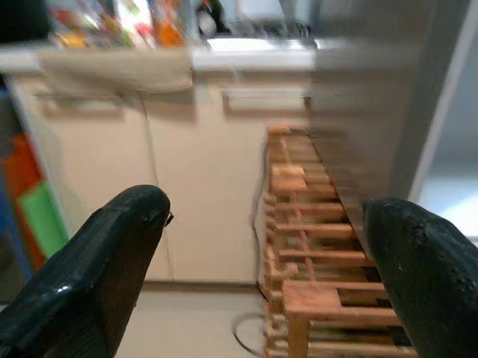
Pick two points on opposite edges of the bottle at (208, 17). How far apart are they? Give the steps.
True span: about 9.0 cm
Endpoints: (197, 20), (223, 14)
Apparent span = sqrt((223 - 197)^2 + (20 - 14)^2) = 27 px
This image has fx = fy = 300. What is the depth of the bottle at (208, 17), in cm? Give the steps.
Distance = focal length * true span / apparent span = 300 * 9.0 / 27 = 100.0 cm
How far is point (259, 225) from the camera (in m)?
0.85
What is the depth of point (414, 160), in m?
0.26
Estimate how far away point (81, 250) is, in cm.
6.3
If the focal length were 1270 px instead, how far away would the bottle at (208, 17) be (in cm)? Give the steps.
Distance = focal length * true span / apparent span = 1270 * 9.0 / 27 = 423.3 cm
